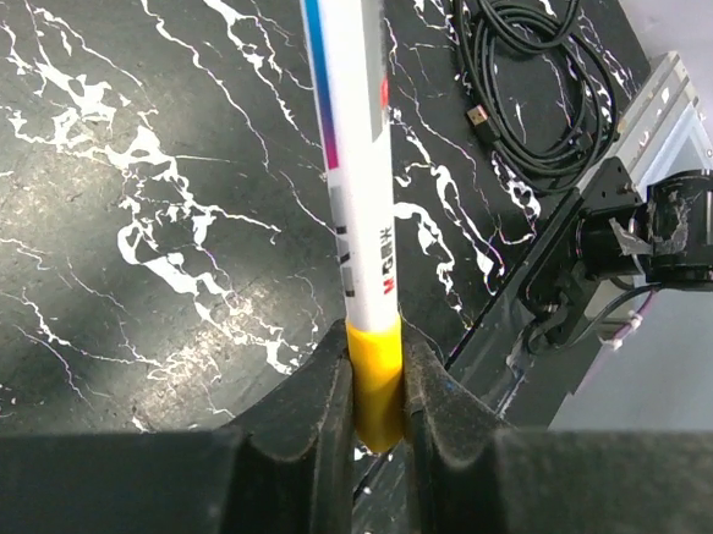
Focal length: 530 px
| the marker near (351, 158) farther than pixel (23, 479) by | 4.3 centimeters |
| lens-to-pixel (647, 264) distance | 41.0 centimeters |
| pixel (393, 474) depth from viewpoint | 36.4 centimeters |
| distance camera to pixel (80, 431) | 27.0 centimeters |
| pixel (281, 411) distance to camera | 8.4 centimeters |
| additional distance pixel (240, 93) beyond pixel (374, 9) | 25.9 centimeters |
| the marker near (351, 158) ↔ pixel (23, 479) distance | 5.5 centimeters |
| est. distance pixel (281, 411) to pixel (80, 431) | 23.2 centimeters |
